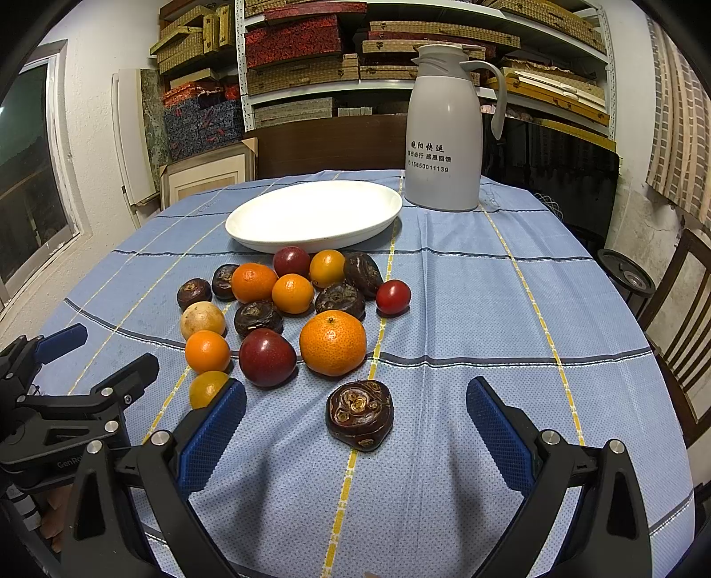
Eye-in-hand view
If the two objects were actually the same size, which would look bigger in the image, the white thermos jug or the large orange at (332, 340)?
The large orange
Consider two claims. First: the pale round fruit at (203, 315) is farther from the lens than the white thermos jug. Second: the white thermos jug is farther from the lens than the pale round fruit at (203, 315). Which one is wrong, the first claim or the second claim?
The first claim
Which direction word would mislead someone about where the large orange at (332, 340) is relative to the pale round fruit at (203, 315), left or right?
Left
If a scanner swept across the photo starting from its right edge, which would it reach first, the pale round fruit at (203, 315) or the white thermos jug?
The white thermos jug
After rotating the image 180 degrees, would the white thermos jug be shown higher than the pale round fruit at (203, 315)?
No
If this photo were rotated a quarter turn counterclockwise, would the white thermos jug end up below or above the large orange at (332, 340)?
Above
